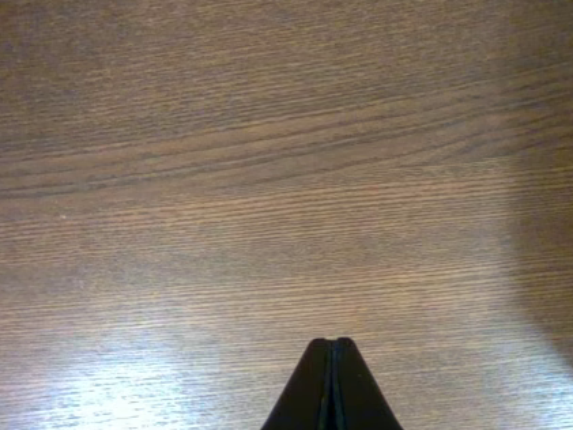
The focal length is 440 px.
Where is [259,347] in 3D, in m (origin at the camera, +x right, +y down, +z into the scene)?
(-0.014, 0.072, 0.245)

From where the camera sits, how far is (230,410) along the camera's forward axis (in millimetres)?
253

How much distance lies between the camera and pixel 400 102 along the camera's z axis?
213 millimetres

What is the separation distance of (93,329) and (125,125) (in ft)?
0.37

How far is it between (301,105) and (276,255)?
7.8 centimetres

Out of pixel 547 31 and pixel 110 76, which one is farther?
pixel 110 76

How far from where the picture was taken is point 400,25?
0.21 m

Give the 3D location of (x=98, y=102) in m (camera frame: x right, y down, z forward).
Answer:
(-0.095, -0.058, 0.237)

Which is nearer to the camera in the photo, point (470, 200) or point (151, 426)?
point (470, 200)

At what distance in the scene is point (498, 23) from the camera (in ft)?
0.66

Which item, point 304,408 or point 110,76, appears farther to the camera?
point 110,76

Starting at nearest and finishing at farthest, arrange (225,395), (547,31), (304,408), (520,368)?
(304,408), (547,31), (520,368), (225,395)

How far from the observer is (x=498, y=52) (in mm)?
202

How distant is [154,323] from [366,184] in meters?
0.14

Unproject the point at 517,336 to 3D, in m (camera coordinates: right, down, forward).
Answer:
(0.122, 0.064, 0.222)

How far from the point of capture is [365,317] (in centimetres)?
23.3

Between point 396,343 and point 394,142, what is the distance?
0.349ft

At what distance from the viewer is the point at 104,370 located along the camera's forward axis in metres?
0.26

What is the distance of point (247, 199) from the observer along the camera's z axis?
0.763 feet

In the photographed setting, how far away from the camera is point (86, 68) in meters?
0.23

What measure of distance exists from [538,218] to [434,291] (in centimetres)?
6.4

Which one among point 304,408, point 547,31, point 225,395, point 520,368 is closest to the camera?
point 304,408
